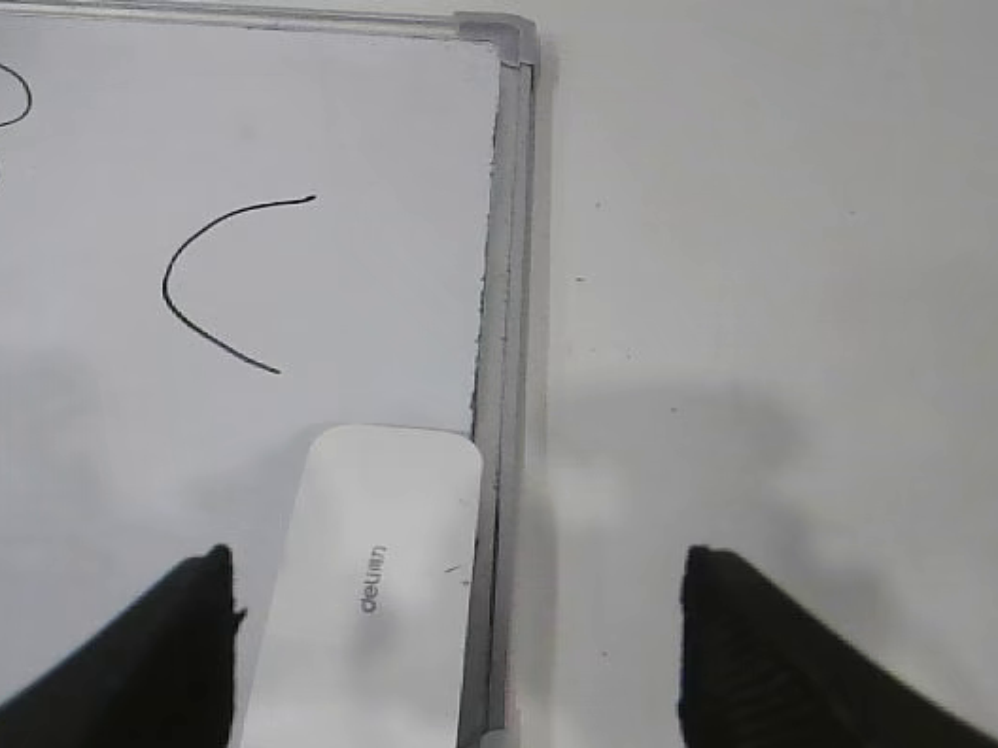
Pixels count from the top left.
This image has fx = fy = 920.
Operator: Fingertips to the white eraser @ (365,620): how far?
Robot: Approx. 17.8 cm
